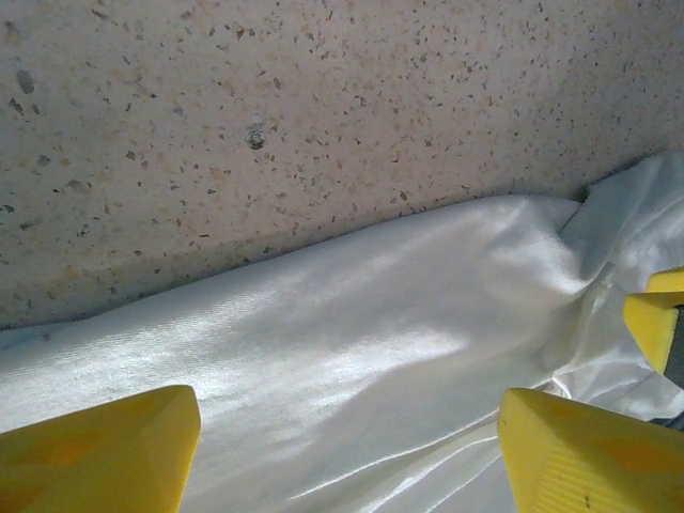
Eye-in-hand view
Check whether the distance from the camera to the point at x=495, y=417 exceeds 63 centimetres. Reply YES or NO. NO
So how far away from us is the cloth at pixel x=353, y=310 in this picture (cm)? 18.4 centimetres, roughly.
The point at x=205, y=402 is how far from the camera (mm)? Roughly 154 millimetres.
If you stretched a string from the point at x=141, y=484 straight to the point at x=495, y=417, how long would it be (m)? Just about 0.243 metres.
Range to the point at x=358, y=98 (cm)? About 16.1 centimetres.
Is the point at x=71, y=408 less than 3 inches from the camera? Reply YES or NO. NO
